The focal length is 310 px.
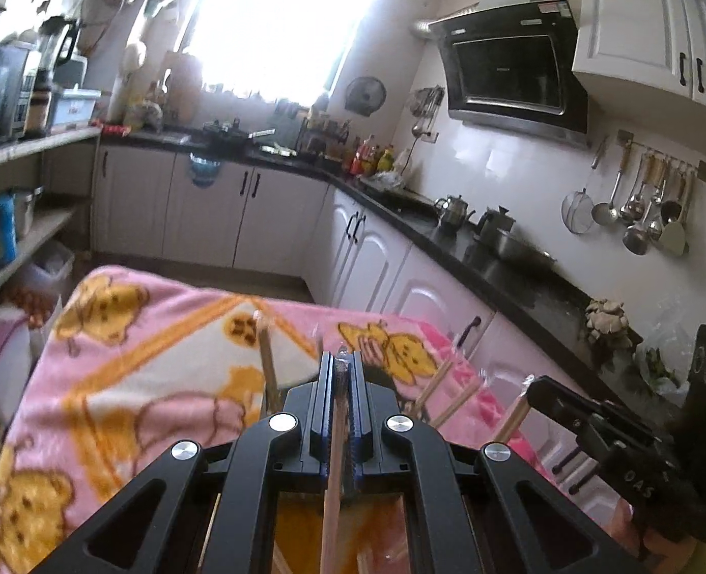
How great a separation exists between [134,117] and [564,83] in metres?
2.160

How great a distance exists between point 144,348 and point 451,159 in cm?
171.2

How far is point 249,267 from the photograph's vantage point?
1.700 metres

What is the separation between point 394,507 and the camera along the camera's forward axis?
310 mm

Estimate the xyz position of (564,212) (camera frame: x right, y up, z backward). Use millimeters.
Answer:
(812, 282, -979)

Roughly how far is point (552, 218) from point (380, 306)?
2.557 ft

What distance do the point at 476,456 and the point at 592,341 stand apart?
77.0 centimetres

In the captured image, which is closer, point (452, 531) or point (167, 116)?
point (452, 531)

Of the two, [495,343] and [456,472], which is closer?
[456,472]

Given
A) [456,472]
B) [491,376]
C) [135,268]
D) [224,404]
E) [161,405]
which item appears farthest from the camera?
[135,268]

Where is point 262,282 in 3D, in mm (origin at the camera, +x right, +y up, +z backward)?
(-506, 26, -1709)

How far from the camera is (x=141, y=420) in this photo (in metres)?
0.284

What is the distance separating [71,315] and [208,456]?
0.499 meters

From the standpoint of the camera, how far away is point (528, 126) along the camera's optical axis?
1.077m

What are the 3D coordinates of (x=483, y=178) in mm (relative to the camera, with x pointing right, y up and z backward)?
(650, 536, -1394)

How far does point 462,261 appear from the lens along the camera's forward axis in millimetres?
784

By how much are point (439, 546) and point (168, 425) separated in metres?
0.369

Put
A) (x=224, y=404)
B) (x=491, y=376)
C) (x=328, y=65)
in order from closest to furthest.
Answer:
(x=224, y=404), (x=491, y=376), (x=328, y=65)

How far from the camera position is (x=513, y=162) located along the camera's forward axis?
1233 mm

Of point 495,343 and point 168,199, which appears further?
point 168,199

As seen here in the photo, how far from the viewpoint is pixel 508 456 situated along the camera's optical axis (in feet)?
0.208

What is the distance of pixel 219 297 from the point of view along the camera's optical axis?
575 millimetres

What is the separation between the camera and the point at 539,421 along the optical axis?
0.519 meters
